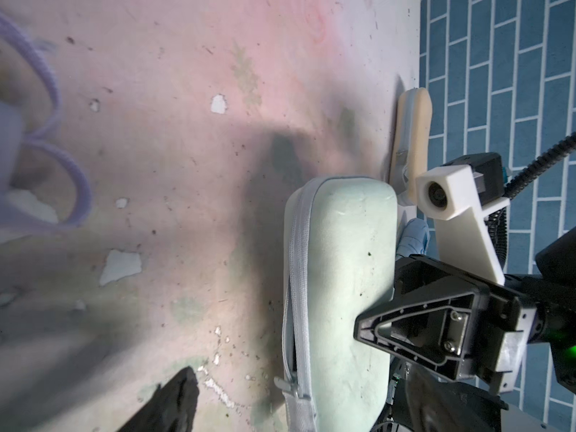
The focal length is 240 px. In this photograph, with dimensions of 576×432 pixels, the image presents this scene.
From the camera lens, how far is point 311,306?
0.442ft

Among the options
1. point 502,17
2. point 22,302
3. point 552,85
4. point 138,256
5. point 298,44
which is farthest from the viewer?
point 502,17

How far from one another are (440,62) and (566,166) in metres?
0.33

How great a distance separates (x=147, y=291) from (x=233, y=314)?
54 mm

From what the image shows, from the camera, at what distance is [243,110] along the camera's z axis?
0.517 ft

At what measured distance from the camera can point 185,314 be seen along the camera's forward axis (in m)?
0.13

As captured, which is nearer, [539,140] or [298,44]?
[298,44]

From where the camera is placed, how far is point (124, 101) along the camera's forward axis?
0.11 m

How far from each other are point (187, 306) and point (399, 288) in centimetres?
15.9

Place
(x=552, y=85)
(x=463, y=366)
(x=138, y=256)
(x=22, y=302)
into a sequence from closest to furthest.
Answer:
(x=22, y=302), (x=138, y=256), (x=463, y=366), (x=552, y=85)

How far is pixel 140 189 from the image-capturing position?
0.11 m

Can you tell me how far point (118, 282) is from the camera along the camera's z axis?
106 millimetres

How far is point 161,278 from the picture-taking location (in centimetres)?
11.9

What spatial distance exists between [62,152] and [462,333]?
21.8 cm

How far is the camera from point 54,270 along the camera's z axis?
9.2 cm

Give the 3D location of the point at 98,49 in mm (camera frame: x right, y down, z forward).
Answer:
(-73, -61, 103)

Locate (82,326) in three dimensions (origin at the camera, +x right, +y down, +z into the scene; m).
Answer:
(-0.080, 0.041, 0.097)

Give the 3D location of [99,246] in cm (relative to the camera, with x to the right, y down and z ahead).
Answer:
(-7.6, 1.2, 10.2)

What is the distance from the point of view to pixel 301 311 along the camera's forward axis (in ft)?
0.43

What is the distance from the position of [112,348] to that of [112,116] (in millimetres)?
90

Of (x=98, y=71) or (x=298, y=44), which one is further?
(x=298, y=44)

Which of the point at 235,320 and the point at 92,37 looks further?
the point at 235,320

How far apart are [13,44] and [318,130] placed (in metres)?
0.18
